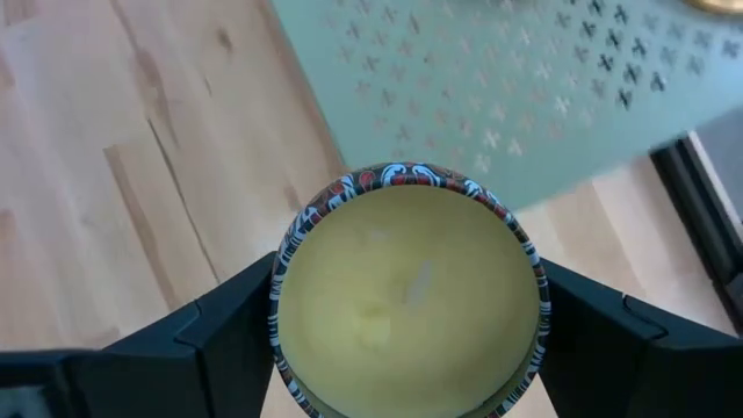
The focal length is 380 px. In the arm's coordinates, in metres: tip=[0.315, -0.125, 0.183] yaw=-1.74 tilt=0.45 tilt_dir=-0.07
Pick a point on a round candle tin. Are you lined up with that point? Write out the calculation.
Round candle tin: pixel (409, 290)
Going straight down, the gripper lands at: (406, 271)
Gap right in the picture ≈ 0.001 m
Gap up in the picture ≈ -0.003 m
Picture right, in the arm's axes = (cos(yaw), sin(yaw)) = (cos(-1.74), sin(-1.74)) = (-0.168, -0.986)
Picture up, in the arm's axes = (-sin(yaw), cos(yaw)) = (0.986, -0.168)
Move = gap right × picture right + gap up × picture up = 0.001 × (-0.168, -0.986) + (-0.003) × (0.986, -0.168) = (-0.003, 0.000) m
New position = tip + move = (0.315, -0.125) + (-0.003, 0.000) = (0.312, -0.125) m
Distance to move = √((-0.003)² + 0.000²) = 0.003 m
Lined up (within 0.02 m)? 0.003 < 0.02, so yes
